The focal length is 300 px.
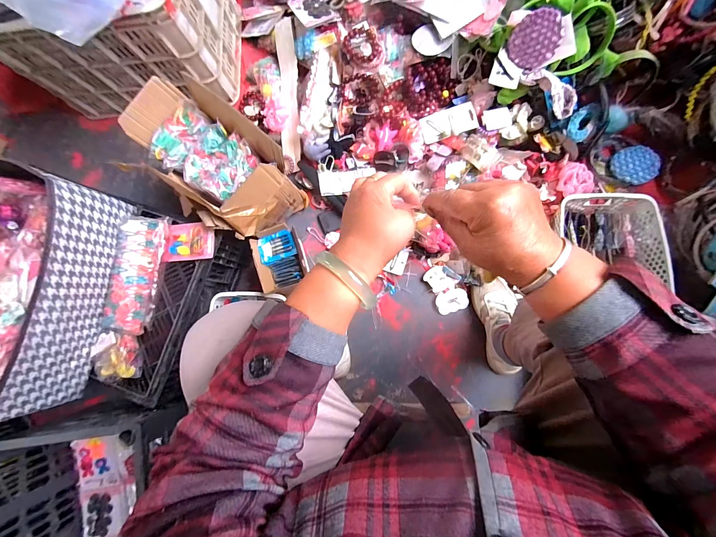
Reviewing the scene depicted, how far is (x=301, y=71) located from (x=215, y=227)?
510 millimetres

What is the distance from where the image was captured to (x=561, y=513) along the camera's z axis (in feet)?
0.66

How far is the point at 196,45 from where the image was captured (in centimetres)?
70.1

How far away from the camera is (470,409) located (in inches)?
28.56

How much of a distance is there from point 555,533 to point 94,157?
125.3 centimetres

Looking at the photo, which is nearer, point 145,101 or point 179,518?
point 179,518

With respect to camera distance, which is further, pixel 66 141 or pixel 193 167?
pixel 66 141

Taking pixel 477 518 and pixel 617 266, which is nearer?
pixel 477 518

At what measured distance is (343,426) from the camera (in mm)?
379

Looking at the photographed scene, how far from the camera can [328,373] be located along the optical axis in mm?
279

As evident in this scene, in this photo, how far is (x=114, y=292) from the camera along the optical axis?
1.949 feet

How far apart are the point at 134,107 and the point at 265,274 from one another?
0.43 metres

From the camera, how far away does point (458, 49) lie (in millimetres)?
718

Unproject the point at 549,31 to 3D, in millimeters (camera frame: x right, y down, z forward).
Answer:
(386, -478, 611)

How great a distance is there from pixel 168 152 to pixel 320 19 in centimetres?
49.6

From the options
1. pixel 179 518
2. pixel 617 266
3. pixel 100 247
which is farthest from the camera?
pixel 100 247

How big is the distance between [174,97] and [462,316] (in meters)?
0.82

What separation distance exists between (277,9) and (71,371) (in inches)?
40.25

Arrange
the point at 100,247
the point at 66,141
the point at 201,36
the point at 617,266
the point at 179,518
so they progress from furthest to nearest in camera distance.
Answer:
the point at 66,141
the point at 201,36
the point at 100,247
the point at 617,266
the point at 179,518

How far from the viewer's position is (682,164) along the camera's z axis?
0.74 meters

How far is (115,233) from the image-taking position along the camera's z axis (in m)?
0.60

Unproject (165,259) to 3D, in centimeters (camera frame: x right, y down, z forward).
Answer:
(-40.3, -1.9, 63.2)

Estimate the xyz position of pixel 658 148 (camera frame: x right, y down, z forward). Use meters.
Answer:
(0.739, -0.296, 0.744)
